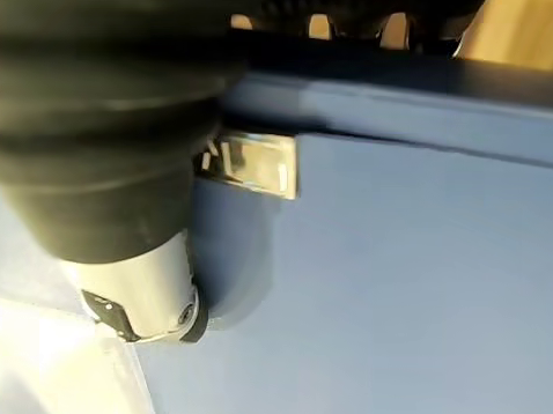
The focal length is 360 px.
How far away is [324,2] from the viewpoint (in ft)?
0.282

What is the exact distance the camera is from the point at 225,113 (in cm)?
7.8

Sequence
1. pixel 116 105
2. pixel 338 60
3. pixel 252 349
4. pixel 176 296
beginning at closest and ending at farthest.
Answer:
pixel 116 105, pixel 338 60, pixel 176 296, pixel 252 349

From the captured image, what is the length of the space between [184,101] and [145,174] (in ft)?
0.049

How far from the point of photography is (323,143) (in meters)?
0.076

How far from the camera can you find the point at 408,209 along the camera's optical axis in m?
0.083

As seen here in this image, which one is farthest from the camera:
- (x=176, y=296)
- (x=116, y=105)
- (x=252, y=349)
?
(x=252, y=349)

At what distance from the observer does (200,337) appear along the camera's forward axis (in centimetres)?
12.6

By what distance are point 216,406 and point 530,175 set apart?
0.146m

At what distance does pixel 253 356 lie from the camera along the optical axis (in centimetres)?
13.0

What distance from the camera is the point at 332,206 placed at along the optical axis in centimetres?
8.5

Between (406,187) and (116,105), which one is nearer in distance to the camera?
(116,105)

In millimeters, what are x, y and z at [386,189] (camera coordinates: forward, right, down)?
(81, 24, -4)

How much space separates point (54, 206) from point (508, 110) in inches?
3.31

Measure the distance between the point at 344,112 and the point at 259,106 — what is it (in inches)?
0.68

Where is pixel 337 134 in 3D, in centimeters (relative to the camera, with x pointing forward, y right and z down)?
(7.6, 1.3, -1.5)

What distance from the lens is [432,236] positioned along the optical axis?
3.38 inches

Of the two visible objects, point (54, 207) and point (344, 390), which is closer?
point (54, 207)

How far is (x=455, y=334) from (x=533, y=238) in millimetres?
36

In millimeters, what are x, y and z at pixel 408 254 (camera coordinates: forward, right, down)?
(90, 33, 12)

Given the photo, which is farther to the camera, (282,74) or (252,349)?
(252,349)

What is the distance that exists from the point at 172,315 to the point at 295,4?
0.287 ft

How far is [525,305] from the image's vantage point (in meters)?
0.093
